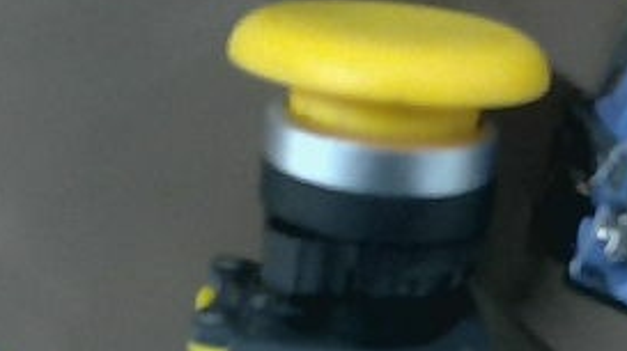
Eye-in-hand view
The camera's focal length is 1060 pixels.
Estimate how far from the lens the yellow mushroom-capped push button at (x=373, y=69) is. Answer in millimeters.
Somewhere near 115 mm.
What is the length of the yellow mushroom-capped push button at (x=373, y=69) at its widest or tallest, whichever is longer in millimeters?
It comes to about 36 mm.
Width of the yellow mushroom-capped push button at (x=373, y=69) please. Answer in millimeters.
roughly 17 mm
